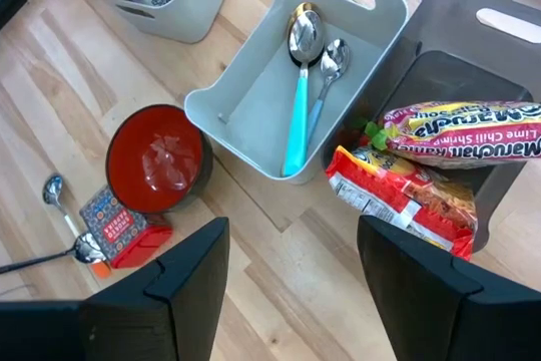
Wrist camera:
The teal handle at (297, 141) appears at a camera distance of 32 cm.
In the photo, the grey bin at (455, 60) is found to the right of the gripper.
In the pointing direction, the distance still to close between the jaws and the grey bin at (455, 60) is 26 cm.
In the end effector frame, the vertical misalignment between the approach axis and the grey bin at (455, 60) is 5 cm up.
